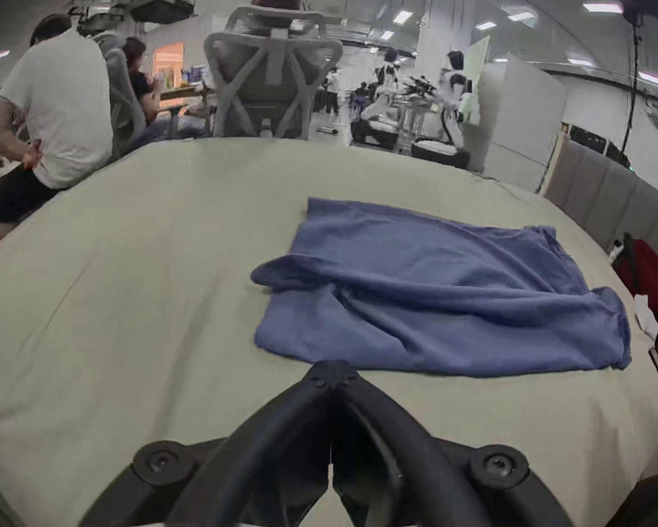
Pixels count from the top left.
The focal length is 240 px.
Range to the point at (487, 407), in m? 0.165 m, roughly.
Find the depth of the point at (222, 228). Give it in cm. 34.1 cm.
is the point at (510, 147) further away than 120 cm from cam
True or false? true
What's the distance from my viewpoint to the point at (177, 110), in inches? Depth: 41.6 in.
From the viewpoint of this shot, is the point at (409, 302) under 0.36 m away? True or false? true
